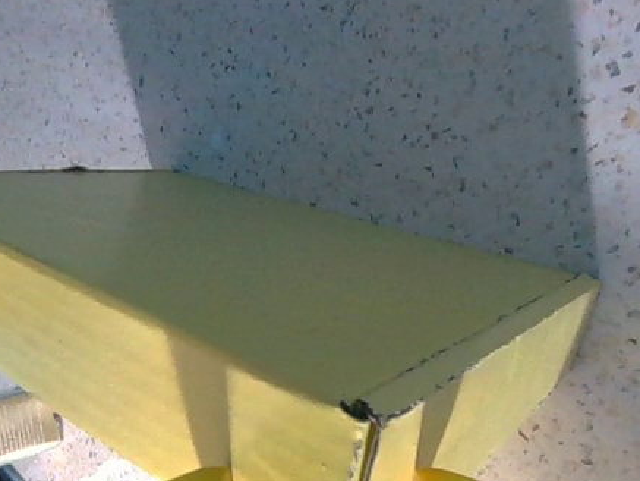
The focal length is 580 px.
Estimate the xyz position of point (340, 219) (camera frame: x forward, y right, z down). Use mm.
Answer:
(219, 8, -8)

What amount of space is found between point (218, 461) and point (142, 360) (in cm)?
2.4

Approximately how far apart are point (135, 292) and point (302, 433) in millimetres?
49

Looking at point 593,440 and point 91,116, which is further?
point 91,116

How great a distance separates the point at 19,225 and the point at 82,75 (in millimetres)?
211

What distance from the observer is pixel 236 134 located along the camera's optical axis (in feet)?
0.866

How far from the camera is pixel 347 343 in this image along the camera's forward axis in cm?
10.2

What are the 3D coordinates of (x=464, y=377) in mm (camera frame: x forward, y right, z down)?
(98, 25, 24)

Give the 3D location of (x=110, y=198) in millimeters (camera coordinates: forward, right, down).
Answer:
(199, -72, -14)

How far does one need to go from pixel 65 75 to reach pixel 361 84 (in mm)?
208

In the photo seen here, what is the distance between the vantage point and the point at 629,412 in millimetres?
173

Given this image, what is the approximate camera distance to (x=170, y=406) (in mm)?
103

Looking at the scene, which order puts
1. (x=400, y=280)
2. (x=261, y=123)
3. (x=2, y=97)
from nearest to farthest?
1. (x=400, y=280)
2. (x=261, y=123)
3. (x=2, y=97)

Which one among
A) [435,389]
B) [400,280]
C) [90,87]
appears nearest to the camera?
[435,389]

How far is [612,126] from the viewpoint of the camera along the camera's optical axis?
174 mm

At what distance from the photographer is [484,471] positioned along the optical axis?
0.200m

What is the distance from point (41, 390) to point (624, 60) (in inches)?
7.24

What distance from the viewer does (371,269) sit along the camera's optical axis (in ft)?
0.505

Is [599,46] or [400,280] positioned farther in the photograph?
[599,46]

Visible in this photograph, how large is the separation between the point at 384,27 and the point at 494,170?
0.069m

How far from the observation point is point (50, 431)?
14.25 inches

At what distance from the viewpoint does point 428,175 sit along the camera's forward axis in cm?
20.9

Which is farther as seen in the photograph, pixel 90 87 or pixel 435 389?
pixel 90 87
